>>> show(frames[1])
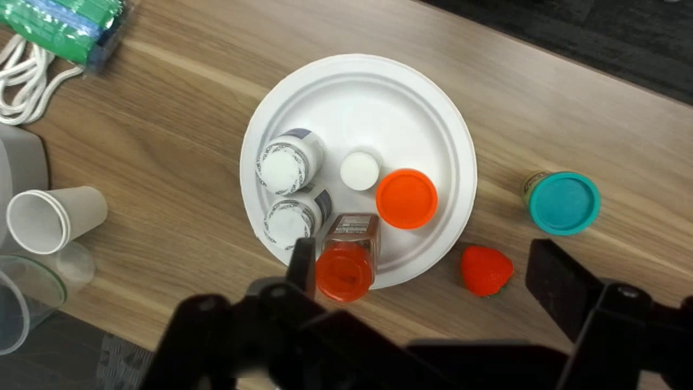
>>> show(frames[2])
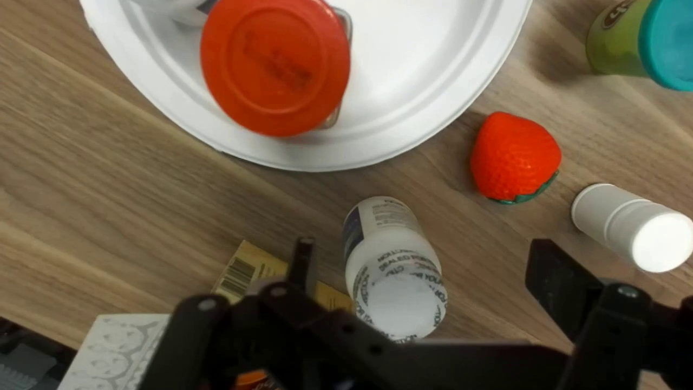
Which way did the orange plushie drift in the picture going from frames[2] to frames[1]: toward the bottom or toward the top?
toward the bottom

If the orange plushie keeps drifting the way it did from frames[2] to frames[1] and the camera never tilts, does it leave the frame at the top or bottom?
bottom

